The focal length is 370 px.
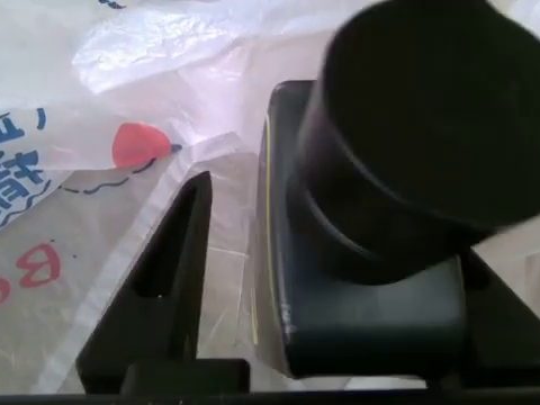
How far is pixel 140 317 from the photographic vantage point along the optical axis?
7.5 centimetres

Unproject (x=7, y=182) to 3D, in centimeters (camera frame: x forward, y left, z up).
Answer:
(14.1, 10.4, 0.8)

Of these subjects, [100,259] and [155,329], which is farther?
[100,259]

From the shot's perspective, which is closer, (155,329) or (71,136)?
(155,329)

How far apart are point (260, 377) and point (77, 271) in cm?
8.4

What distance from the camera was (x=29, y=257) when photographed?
0.475 feet

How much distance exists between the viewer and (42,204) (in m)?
0.151

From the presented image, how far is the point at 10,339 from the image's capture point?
135 millimetres

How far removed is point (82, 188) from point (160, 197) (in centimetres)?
3.3

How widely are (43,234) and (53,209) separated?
0.036ft

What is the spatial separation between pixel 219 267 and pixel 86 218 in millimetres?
60

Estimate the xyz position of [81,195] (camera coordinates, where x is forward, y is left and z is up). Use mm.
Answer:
(155, 81, 3)

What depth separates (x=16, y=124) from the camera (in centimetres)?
13.9

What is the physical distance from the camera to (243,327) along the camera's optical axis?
14.9cm

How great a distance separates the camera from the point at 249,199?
0.547 ft

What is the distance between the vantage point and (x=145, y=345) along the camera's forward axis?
0.070 meters

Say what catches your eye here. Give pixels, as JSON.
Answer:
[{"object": "dark bottle", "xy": [398, 203]}]
